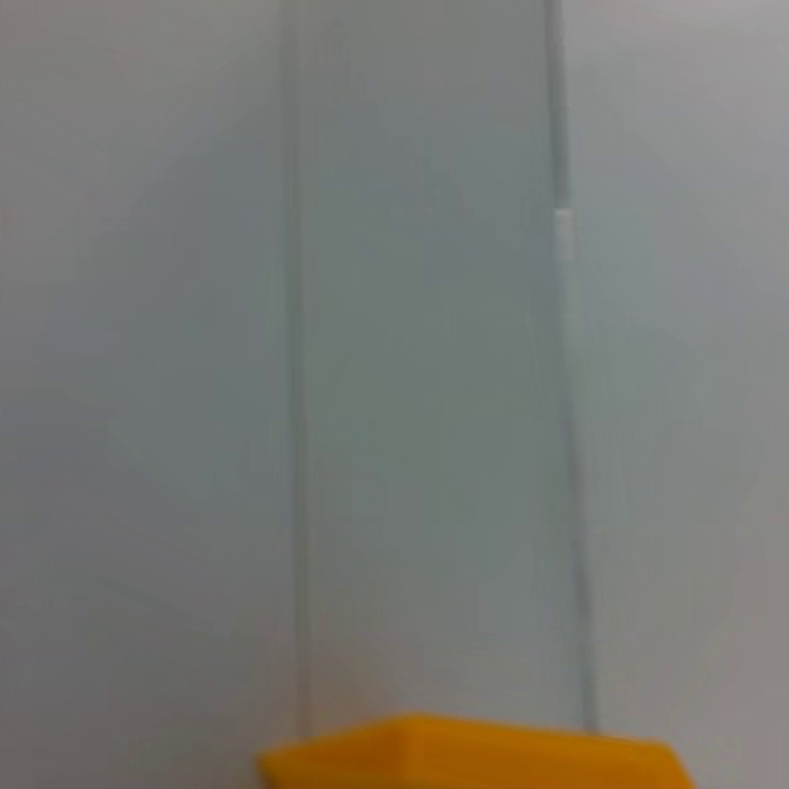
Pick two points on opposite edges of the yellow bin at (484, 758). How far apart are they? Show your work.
Real span ~ 22.2 cm
Edges: (266, 751), (672, 751)
Span in pixels = 672 - 266 = 406 px
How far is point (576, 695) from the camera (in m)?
0.905
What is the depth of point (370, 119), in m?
0.739
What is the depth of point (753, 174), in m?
0.855
